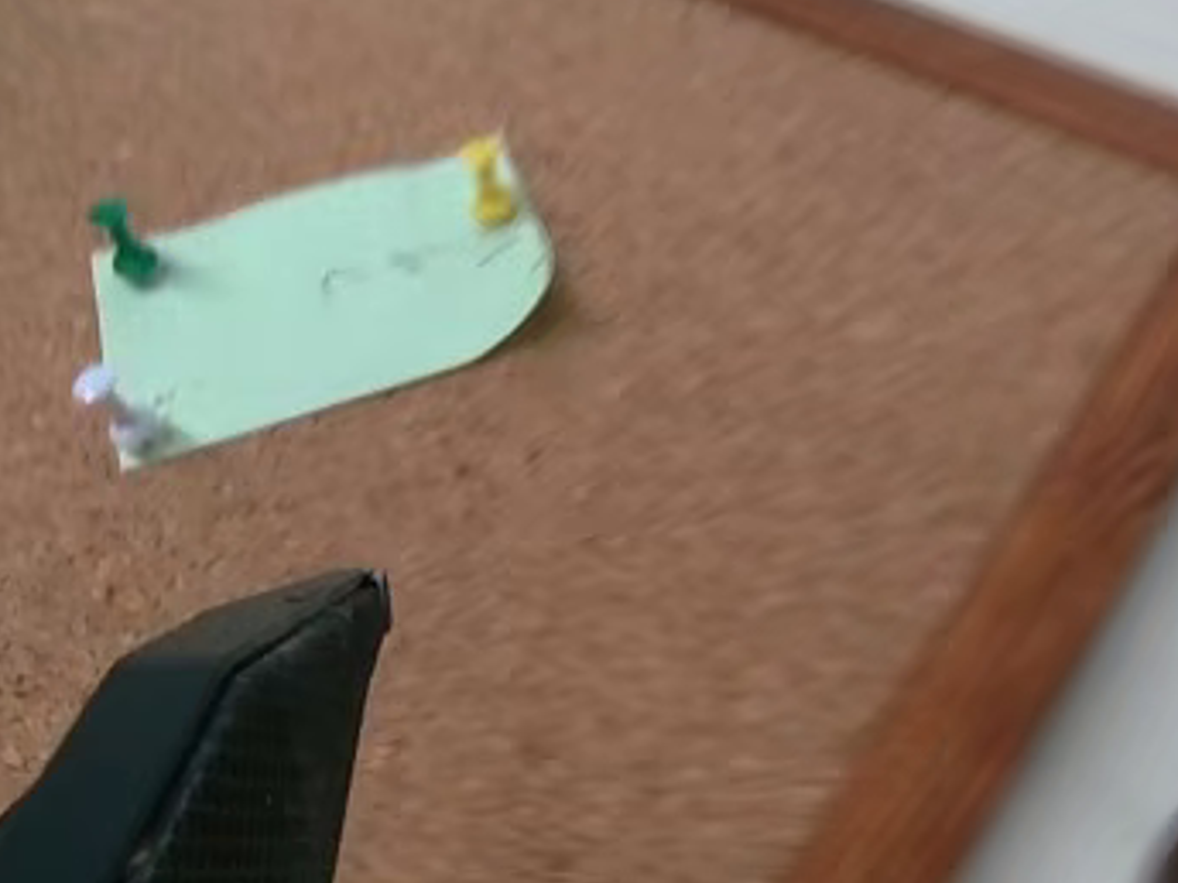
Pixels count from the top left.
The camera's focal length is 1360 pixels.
Along its longest axis, how long is the pale green note located at (344, 289)? Report lengths in cm. Answer in JSON.
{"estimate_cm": 7.6}
